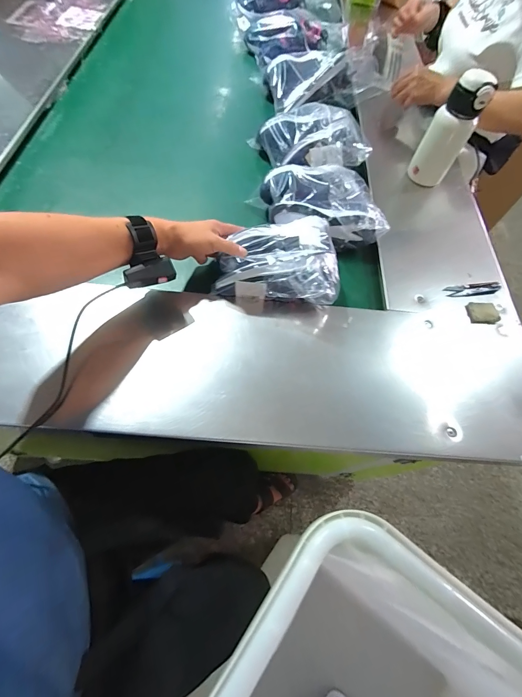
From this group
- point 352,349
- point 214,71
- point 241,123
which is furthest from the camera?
point 214,71

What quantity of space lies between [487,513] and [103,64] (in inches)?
73.82

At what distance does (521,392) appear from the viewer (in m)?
0.490

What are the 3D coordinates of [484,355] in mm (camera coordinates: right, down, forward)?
(378, 11, 520)

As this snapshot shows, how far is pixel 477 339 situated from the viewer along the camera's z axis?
533mm

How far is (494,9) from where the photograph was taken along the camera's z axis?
70.3 cm

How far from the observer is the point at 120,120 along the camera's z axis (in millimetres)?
801

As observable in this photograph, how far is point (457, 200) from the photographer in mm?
964

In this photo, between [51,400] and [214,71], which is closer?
[51,400]

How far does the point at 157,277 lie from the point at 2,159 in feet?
1.752

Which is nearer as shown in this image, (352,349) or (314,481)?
(352,349)

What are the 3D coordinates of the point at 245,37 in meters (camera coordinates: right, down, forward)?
(-0.049, -0.987, 0.976)

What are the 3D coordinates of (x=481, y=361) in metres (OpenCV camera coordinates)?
(0.367, 0.022, 0.513)

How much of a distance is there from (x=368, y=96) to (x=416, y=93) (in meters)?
0.140

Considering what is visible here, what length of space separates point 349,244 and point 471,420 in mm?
385

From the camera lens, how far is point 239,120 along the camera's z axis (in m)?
0.858

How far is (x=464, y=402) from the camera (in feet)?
1.570

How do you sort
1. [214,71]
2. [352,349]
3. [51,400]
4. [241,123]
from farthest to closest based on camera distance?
[214,71], [241,123], [352,349], [51,400]

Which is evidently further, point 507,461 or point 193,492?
point 193,492

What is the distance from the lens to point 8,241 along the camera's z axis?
33.1cm

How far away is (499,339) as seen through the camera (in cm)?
53.4

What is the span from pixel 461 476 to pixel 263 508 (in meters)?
0.739

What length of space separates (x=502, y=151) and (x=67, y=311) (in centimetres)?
122.6
